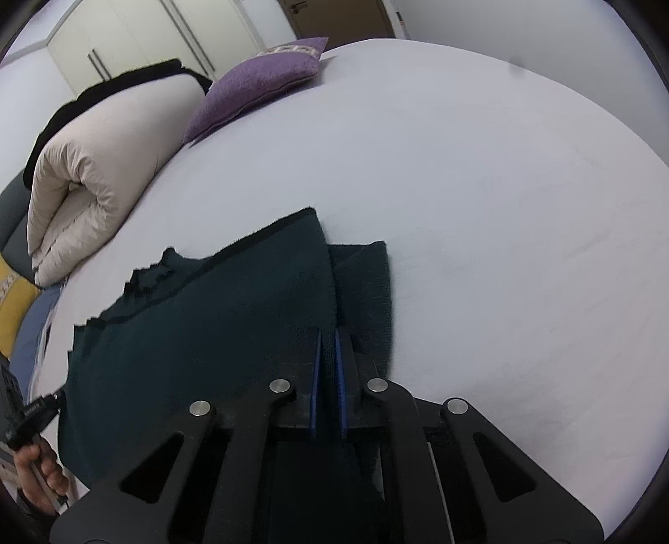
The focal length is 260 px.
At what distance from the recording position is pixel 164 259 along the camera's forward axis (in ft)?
0.81

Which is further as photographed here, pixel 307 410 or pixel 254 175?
pixel 254 175

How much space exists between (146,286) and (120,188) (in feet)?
1.38

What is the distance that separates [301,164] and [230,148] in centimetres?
23.9

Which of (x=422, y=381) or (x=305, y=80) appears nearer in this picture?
(x=422, y=381)

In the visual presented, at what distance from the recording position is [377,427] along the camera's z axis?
6.2 centimetres

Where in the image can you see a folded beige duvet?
[104,168]

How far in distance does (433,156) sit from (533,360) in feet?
0.59

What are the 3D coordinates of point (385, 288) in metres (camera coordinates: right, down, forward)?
(0.031, 0.010, 0.146)

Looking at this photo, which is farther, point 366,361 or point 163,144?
point 163,144

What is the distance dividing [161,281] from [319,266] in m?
0.19

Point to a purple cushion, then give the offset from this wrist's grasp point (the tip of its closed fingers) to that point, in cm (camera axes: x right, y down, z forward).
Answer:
[255,79], offset (-20.2, -54.0, 38.8)

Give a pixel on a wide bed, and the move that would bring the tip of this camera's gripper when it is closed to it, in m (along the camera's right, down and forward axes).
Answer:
(460, 168), offset (0.104, -0.120, 0.050)

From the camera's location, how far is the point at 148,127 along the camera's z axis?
52.6 centimetres

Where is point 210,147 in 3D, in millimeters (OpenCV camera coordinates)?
(-279, -282, 497)

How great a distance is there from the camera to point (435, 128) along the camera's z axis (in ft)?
0.71

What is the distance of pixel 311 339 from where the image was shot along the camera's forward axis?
0.11m

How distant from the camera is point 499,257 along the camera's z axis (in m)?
0.13

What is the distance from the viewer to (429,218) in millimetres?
166

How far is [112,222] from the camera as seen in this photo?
46.3 cm
